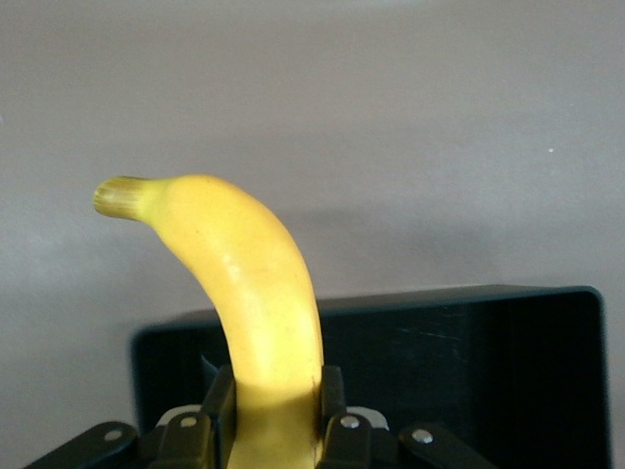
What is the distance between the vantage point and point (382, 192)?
0.376m

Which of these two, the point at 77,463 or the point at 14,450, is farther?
the point at 14,450

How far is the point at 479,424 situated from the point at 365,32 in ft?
1.223

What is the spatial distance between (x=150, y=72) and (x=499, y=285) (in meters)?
0.363

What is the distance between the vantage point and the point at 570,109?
394 millimetres

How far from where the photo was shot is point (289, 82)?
369mm

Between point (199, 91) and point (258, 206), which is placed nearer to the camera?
point (258, 206)

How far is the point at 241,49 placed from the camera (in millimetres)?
366

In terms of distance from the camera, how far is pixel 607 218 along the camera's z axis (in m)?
0.396

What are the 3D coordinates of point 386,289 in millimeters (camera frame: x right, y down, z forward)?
(67, 50, 375)

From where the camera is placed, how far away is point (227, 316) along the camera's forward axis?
14.2cm

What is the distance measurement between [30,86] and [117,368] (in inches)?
9.95

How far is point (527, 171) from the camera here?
15.30 inches

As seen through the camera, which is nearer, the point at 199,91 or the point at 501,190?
the point at 199,91

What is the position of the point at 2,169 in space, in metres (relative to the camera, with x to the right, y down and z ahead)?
(-0.263, -0.055, 0.346)

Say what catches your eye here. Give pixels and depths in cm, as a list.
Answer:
- box (473, 373): 37.9 cm
- banana (254, 308): 13.8 cm

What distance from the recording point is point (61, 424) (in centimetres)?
34.8

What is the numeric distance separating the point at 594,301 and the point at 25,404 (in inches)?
18.14
